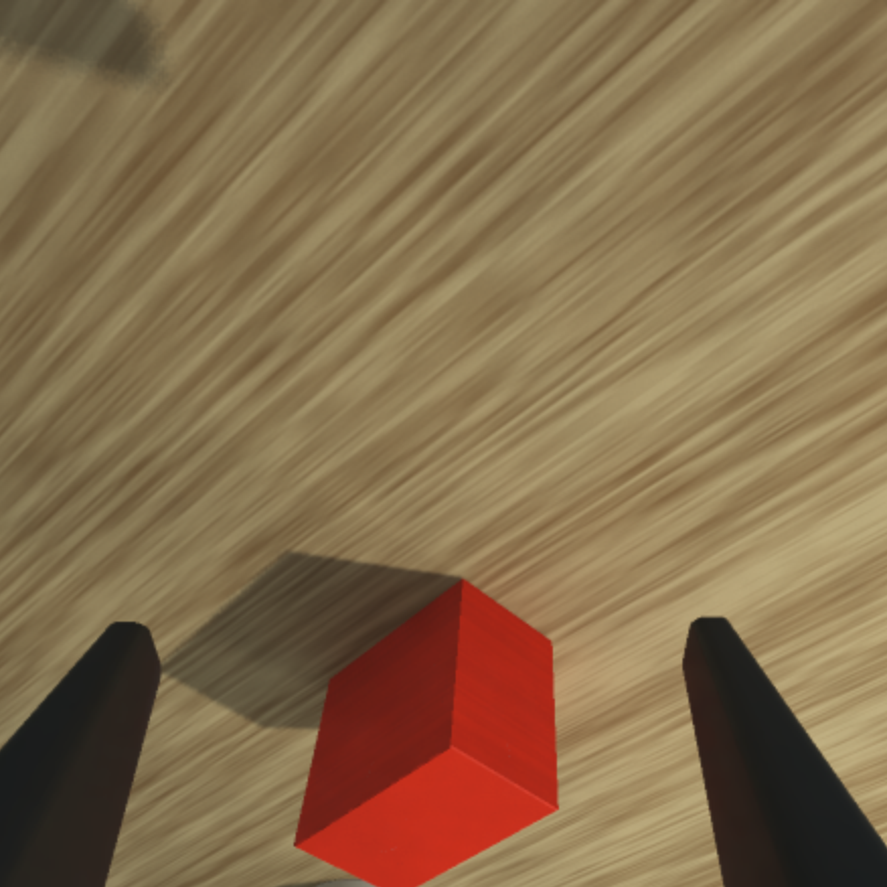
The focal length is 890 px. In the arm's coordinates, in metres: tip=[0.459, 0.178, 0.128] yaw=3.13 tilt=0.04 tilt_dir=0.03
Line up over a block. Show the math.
Block: at (434, 744)
Going straight down, the gripper lands at: (466, 274)
Error right in the picture ≈ -0.008 m
Error up in the picture ≈ -0.116 m
Picture right, in the arm's axes = (cos(yaw), sin(yaw)) = (cos(3.13), sin(3.13)) = (-1.000, 0.012)
Picture up, in the arm's axes = (-sin(yaw), cos(yaw)) = (-0.012, -1.000)
Move = error right * picture right + error up * picture up = -0.008 * (-1.000, 0.012) + (-0.116) * (-0.012, -1.000) = (0.009, 0.116) m
Target = tip + move = (0.459, 0.178) + (0.009, 0.116) = (0.468, 0.294) m
Distance to move = sqrt(0.009^2 + 0.116^2) = 0.116 m
Already lined up (within 0.02 m)? 0.116 >= 0.02, so no
